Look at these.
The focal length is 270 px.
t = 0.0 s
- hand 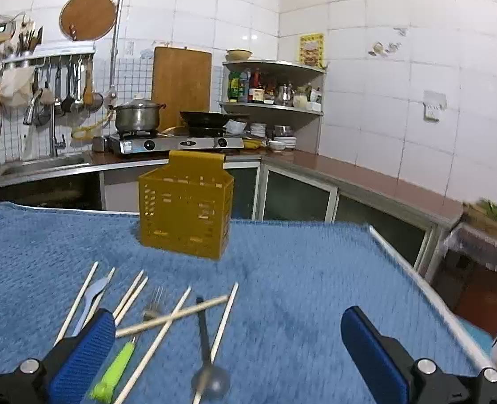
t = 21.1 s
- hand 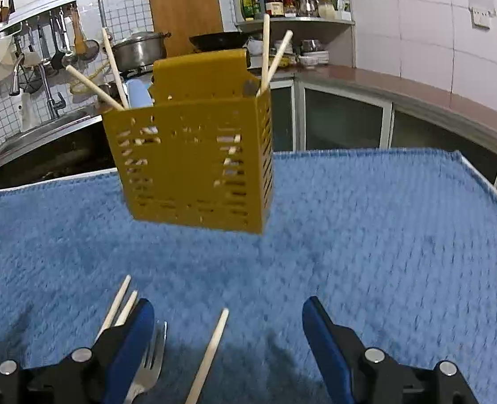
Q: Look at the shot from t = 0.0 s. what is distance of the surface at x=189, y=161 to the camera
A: About 495 mm from the camera.
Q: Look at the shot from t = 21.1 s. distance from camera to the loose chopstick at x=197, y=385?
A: I'd say 141 mm.
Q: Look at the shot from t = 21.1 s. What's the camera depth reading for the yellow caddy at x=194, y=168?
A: Somewhere near 242 mm.
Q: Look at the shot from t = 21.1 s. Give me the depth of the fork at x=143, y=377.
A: Around 146 mm.
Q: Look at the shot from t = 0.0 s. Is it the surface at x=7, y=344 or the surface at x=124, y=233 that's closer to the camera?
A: The surface at x=7, y=344 sits closer.
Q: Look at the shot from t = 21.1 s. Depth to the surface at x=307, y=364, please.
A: Around 152 mm.
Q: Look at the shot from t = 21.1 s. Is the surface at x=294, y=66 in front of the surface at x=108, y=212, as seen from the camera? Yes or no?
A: No.
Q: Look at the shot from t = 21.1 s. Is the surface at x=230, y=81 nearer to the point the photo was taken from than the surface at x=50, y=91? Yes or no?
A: Yes.
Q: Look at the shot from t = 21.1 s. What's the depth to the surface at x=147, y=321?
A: Looks like 99 mm.
